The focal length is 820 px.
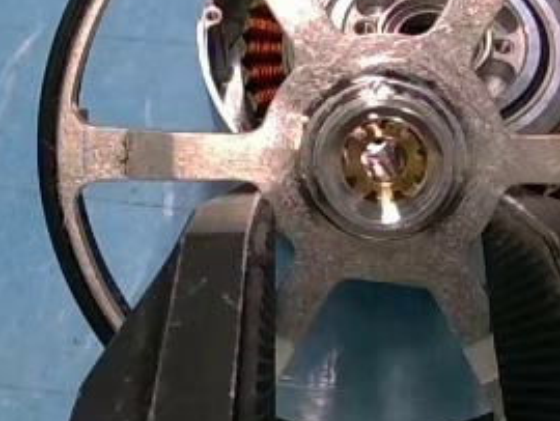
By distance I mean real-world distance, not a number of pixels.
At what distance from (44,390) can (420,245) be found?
101mm

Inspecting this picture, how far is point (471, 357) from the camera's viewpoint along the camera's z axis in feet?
0.330

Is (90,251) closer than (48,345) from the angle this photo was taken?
Yes

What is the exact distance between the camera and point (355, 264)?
99 millimetres

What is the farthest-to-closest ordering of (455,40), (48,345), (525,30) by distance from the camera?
(48,345) > (525,30) > (455,40)

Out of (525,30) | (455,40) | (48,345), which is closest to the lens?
(455,40)

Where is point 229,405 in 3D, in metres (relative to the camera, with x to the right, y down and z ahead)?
(-0.004, 0.015, 0.064)

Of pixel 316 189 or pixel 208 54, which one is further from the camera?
pixel 208 54

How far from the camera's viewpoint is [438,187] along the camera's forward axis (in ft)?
0.309

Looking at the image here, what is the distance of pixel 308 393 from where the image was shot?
0.536 ft

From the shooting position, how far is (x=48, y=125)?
0.100m

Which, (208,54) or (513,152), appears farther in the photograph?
(208,54)

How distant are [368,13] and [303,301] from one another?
0.066 metres

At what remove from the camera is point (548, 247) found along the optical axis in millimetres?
79

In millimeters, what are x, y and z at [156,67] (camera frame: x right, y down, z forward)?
(-31, -36, 205)

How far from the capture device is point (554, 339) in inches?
2.87

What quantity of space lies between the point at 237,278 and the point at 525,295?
0.093ft

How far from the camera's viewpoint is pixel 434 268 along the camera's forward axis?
9.8 centimetres

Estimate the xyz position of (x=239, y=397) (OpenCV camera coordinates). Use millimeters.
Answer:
(-3, 15, 65)

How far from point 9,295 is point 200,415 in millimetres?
125

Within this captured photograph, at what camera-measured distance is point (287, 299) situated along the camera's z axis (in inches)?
3.94

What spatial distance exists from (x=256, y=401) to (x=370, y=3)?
0.318 ft

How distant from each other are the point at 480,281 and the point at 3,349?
4.41 inches
